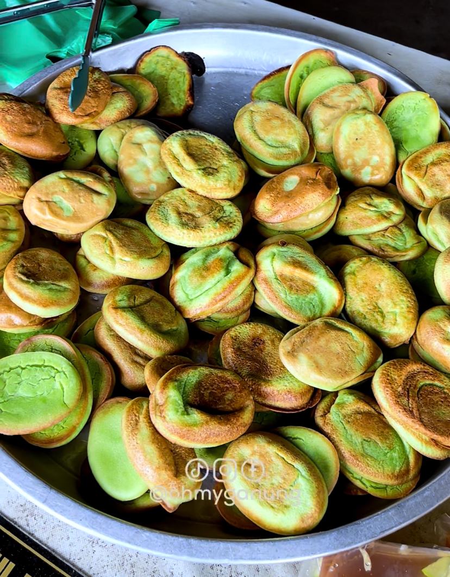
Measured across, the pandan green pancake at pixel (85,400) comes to 5.6 centimeters.
